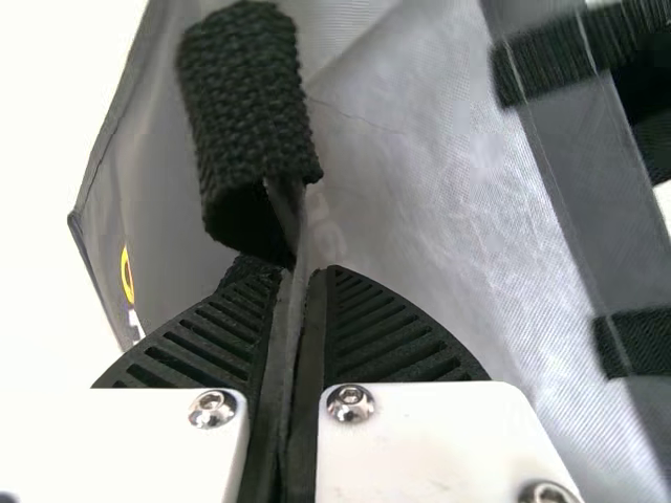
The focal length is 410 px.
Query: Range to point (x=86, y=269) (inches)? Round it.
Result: 15 in
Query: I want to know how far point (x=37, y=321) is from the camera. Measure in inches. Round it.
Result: 14 in
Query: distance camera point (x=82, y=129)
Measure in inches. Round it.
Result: 16 in
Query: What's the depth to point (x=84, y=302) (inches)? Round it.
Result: 15 in
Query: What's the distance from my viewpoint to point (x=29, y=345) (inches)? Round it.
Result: 14 in
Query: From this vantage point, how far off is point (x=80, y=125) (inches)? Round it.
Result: 16 in
